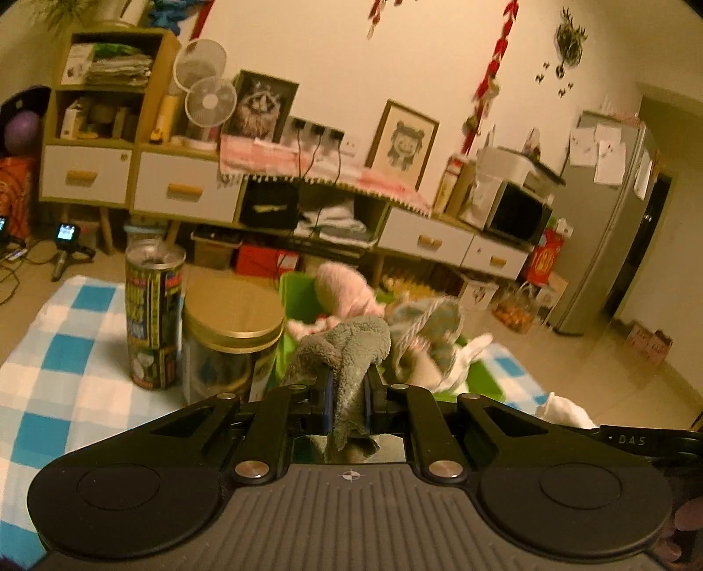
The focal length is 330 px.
The distance between the camera and pixel (118, 250) comes out to 97.0cm.
Judging by eye, the green bin at pixel (478, 377) is 36.8cm from the camera.
Of pixel (475, 127) and the tall printed can at pixel (154, 320), the one sitting further away is pixel (475, 127).
The z-distance from the camera to the gold-lidded jar at pixel (232, 343) is 21.7cm.
The camera is separated from the pink plush at pixel (346, 289) by 36.8cm.
Of pixel (516, 491) and pixel (276, 335), the more distant from the viewpoint is pixel (276, 335).
From where the picture was taken, pixel (452, 150) is about 147.0cm away.
